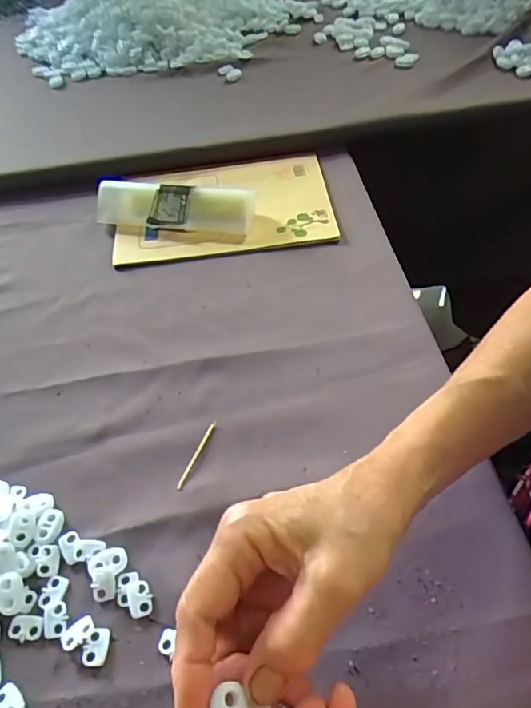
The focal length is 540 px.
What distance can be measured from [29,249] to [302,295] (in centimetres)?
26.9

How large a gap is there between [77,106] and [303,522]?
0.670m

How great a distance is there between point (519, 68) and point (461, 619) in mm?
614

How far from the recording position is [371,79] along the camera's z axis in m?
0.663

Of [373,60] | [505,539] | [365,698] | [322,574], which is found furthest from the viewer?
[373,60]

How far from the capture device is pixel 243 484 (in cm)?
34.6

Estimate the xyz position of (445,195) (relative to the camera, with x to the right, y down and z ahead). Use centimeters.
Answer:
(22.1, -19.4, 65.9)

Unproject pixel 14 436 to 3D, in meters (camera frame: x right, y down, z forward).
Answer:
(-0.179, 0.059, 0.384)

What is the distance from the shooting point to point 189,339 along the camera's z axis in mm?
431

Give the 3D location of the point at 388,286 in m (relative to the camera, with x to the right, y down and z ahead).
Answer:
(0.100, -0.055, 0.440)

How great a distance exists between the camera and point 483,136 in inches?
23.66

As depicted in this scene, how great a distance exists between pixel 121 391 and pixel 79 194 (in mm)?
297

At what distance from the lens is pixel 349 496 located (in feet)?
0.763

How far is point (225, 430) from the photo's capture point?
374mm

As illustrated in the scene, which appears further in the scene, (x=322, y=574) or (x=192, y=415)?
(x=192, y=415)

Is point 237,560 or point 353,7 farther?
point 353,7

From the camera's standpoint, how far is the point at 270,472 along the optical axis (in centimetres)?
35.1

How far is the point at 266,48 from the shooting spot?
728 millimetres

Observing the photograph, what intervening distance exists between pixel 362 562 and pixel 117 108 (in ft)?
2.196

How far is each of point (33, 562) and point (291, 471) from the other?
0.540 ft

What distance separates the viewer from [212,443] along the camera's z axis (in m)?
0.368

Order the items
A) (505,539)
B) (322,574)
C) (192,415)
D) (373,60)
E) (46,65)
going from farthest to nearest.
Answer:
(46,65) → (373,60) → (192,415) → (505,539) → (322,574)

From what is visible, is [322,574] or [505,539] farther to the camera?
[505,539]
